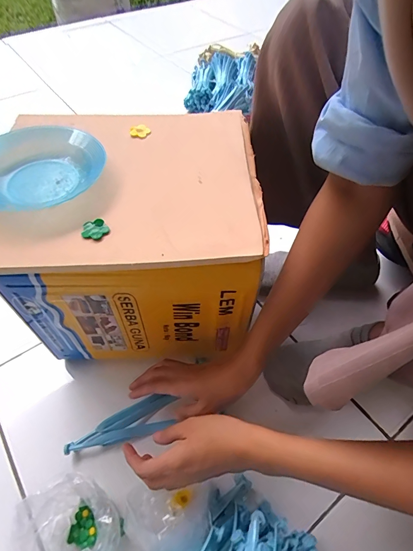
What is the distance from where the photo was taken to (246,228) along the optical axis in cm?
30.1

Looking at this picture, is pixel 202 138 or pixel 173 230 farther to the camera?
pixel 202 138

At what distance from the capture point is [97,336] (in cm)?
40.4

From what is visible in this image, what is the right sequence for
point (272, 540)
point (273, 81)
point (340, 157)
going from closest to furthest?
point (340, 157) < point (272, 540) < point (273, 81)

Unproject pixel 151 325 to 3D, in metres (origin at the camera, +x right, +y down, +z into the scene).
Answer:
(-0.064, 0.058, 0.382)

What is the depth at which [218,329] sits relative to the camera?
1.282ft

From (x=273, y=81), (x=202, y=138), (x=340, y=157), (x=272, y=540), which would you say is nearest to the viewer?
(x=340, y=157)

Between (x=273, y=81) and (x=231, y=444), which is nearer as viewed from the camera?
(x=231, y=444)

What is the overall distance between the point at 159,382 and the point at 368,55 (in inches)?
14.12

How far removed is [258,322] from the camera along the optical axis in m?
0.36

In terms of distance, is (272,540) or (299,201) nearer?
(272,540)

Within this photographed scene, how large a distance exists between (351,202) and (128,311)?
250 mm

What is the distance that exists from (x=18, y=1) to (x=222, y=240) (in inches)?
96.75

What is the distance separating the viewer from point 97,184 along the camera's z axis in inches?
11.77

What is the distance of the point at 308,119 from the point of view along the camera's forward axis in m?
0.36

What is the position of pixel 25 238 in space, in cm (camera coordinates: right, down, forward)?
(-15.3, -3.2, 27.8)

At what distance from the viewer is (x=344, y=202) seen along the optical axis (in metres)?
0.31

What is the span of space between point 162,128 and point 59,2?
136.8cm

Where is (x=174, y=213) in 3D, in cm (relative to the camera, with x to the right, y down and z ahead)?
(-3.1, -5.9, 31.3)

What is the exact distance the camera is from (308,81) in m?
0.33

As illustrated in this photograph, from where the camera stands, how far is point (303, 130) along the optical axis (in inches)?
14.51

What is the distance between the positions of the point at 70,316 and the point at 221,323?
16.8 cm

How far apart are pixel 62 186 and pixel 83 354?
0.23 metres
